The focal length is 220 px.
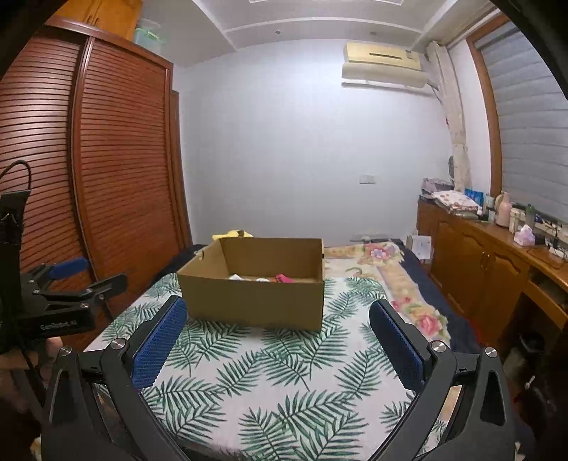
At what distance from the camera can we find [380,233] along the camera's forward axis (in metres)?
2.19

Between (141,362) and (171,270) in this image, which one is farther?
(171,270)

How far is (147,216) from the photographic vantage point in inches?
41.64

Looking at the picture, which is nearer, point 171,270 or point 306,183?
point 171,270

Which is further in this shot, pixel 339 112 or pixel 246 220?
pixel 246 220

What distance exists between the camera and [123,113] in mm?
767

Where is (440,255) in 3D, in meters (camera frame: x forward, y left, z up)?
(1.534, -1.434, -0.174)

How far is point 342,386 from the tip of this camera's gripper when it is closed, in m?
0.28

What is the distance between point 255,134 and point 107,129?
157.5 centimetres

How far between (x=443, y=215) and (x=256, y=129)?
196.0 centimetres

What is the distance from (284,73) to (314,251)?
2.08m

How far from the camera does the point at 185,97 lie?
6.595 feet

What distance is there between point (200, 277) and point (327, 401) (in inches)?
12.95

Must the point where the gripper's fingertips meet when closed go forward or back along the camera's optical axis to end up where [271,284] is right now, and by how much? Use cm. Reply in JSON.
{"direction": "forward", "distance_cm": 26.2}

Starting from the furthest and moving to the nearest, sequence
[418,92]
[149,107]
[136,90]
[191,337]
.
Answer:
[418,92], [149,107], [136,90], [191,337]

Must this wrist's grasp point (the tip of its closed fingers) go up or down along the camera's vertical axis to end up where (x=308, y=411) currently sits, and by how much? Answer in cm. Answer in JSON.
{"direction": "down", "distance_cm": 22.3}

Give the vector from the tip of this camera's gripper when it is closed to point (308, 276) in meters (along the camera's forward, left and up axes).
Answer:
(0.503, -0.087, -0.085)

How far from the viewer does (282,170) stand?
2.14 m

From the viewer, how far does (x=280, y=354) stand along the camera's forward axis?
1.195ft

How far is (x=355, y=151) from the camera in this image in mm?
1960

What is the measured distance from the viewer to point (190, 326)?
0.44 metres

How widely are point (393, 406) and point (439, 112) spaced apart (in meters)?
2.65

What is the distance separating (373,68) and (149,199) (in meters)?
2.19

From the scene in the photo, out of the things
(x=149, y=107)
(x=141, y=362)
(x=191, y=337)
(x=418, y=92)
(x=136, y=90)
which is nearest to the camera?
(x=141, y=362)

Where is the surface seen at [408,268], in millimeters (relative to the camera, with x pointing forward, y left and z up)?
(1132, -779, -199)

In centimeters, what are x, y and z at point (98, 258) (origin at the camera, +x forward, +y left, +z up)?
(70.2, 77.4, -9.9)

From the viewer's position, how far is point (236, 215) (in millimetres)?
2374
